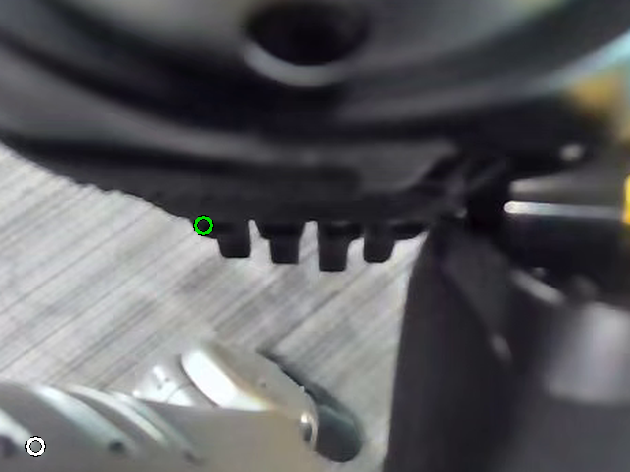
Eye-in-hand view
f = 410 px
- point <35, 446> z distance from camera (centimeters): 5.8
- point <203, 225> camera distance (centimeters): 9.1
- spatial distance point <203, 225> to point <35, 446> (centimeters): 5.1
